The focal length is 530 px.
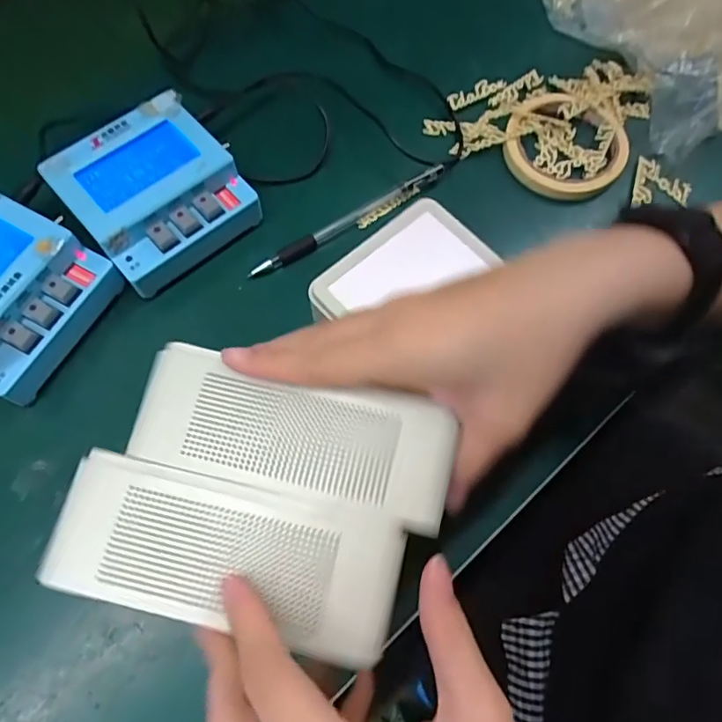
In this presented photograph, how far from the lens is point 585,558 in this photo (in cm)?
40.5

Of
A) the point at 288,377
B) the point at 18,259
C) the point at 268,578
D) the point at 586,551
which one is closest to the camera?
the point at 268,578

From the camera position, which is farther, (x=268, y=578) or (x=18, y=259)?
(x=18, y=259)

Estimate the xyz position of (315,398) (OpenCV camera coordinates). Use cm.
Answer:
(-2.0, 1.6, 22.8)

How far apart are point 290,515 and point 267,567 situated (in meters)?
0.021

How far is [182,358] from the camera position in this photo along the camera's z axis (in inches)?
9.16

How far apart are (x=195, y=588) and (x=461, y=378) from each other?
13.2 centimetres

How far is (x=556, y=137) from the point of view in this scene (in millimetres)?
413

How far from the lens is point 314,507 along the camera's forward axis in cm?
21.4

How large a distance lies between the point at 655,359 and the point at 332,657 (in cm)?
20.4

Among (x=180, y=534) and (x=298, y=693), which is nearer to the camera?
(x=298, y=693)

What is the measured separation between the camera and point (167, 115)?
1.155 ft

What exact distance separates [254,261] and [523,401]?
0.754ft

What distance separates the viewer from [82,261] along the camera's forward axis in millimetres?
331

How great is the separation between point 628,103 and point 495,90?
111mm

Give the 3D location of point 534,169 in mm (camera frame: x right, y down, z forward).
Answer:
(131, -144, 396)

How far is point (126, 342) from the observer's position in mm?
353

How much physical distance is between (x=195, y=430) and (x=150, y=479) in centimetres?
2.6

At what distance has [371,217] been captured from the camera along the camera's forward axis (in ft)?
1.256

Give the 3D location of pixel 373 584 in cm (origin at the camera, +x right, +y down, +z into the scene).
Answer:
(0.5, 8.7, 20.6)

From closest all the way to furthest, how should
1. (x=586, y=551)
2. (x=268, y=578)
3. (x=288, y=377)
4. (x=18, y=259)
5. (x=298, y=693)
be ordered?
(x=298, y=693)
(x=268, y=578)
(x=288, y=377)
(x=18, y=259)
(x=586, y=551)

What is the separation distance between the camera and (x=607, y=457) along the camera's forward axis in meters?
0.448
